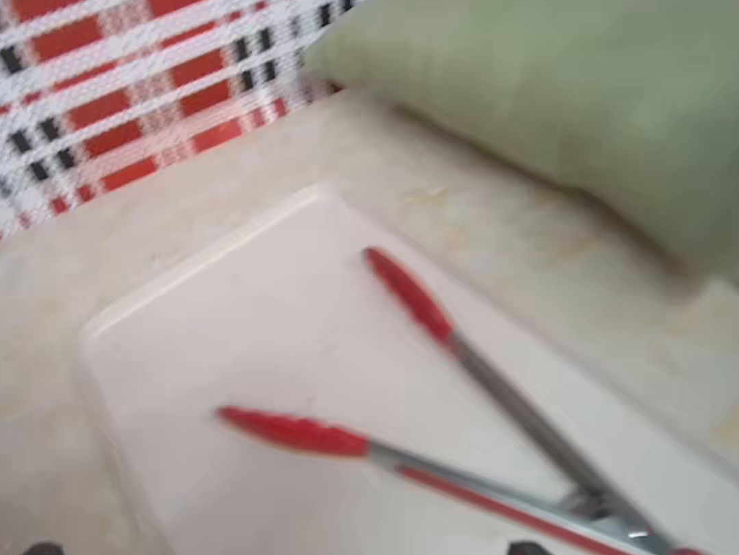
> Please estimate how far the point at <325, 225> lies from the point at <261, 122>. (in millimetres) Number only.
241
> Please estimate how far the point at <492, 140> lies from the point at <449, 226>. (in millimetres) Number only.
74
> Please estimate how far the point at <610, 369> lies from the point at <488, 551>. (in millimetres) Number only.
136
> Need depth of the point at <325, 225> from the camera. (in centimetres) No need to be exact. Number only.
41
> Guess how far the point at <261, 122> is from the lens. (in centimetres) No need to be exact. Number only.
58
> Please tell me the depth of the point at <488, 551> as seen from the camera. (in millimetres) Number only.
244
